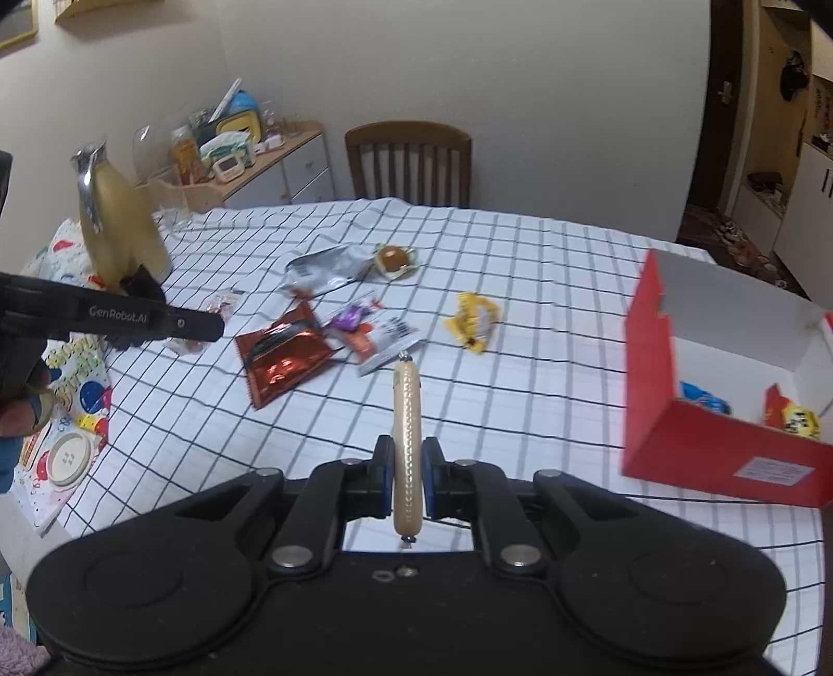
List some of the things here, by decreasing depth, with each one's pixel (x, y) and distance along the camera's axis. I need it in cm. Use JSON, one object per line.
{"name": "wooden chair", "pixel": [419, 163], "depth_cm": 116.3}
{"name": "drinking glass", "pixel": [292, 127], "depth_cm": 111.8}
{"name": "drinking glass", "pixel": [270, 120], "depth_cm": 105.6}
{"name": "wooden chair", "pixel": [200, 198], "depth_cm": 74.6}
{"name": "drinking glass", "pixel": [166, 194], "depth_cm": 70.5}
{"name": "brown packaged snack", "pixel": [392, 258], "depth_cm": 49.6}
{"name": "silver snack packet", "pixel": [322, 272], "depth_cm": 49.2}
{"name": "gold thermos jug", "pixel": [121, 234], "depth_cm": 48.4}
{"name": "purple candy", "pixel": [350, 320], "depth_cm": 39.9}
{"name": "yellow candy wrapper", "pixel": [474, 321], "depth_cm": 38.8}
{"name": "brown packaged snack", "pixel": [275, 359], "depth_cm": 37.4}
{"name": "blue snack packet", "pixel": [693, 393], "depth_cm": 29.5}

